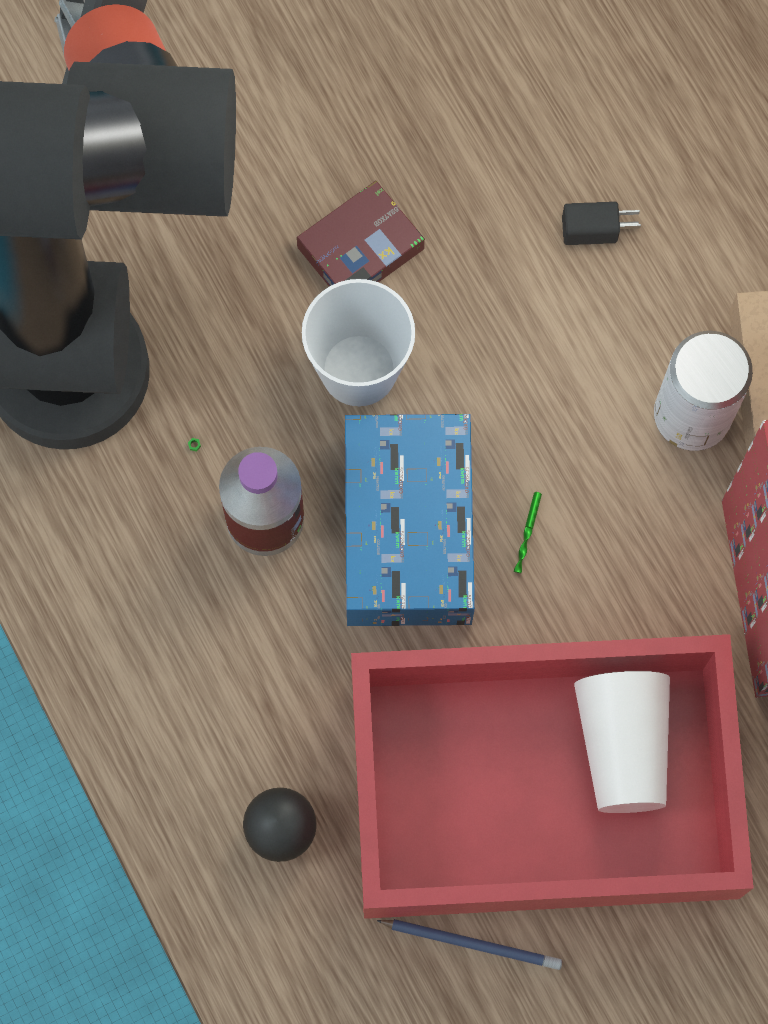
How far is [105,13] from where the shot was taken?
5.923 ft

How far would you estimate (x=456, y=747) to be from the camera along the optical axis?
1.966 metres

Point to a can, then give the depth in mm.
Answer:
(702, 390), 1923 mm

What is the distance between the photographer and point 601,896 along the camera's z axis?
186.5cm

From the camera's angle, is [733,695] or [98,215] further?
[98,215]

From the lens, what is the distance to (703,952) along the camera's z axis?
1.927 meters

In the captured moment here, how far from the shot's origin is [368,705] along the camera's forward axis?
1902mm

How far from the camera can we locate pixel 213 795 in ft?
6.423

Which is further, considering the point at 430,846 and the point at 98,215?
the point at 98,215

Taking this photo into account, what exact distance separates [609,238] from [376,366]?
22.8 centimetres

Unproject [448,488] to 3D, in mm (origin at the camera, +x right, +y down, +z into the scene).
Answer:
(52, -19, 1964)

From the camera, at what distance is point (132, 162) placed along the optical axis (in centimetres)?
169.4

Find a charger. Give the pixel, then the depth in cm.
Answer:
(594,223), 205.6 cm

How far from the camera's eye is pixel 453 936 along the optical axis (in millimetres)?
1920

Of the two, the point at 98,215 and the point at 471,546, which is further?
the point at 98,215

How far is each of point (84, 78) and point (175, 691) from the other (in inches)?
20.80

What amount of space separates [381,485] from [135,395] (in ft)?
0.732

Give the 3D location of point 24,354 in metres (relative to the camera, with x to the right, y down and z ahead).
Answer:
(-0.281, -0.123, 1.894)

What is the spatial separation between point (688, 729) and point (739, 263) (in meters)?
0.409
